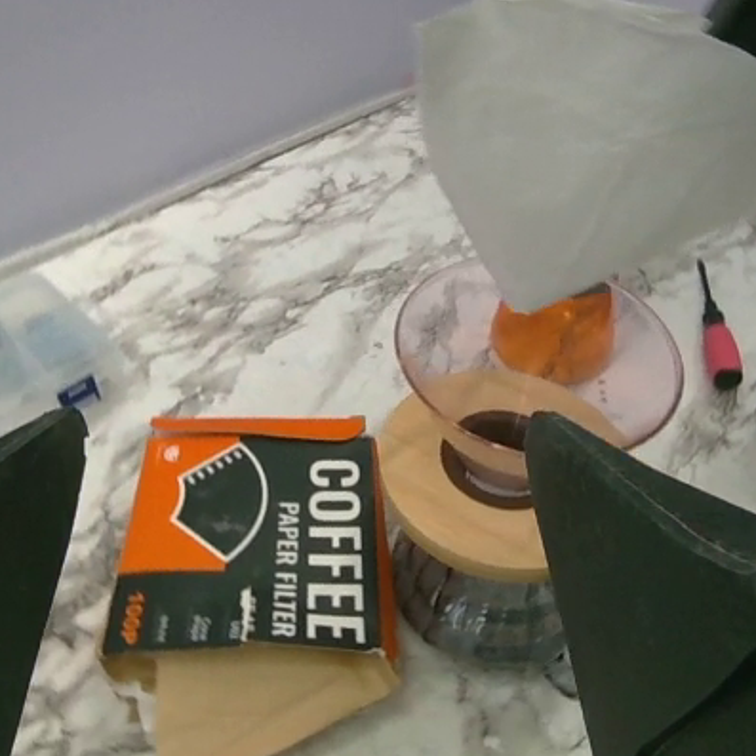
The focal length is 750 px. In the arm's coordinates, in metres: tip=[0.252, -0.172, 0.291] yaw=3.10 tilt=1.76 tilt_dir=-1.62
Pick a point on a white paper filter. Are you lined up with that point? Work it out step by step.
White paper filter: pixel (598, 136)
Spot straight below the gripper: below the image
Error right in the image ≈ 0.085 m
Error up in the image ≈ 0.102 m
Image right, in the arm's axes = (cos(yaw), sin(yaw)) = (cos(3.10), sin(3.10)) = (-0.999, 0.042)
Image up, in the arm's axes = (-sin(yaw), cos(yaw)) = (-0.042, -0.999)
Move = error right × image right + error up × image up = 0.085 × (-0.999, 0.042) + 0.102 × (-0.042, -0.999) = (-0.089, -0.098) m
New position = tip + move = (0.252, -0.172) + (-0.089, -0.098) = (0.163, -0.270) m
Distance to move = √((-0.089)² + (-0.098)²) = 0.132 m
Lined up (within 0.02 m)? 0.132 ≥ 0.02, so no
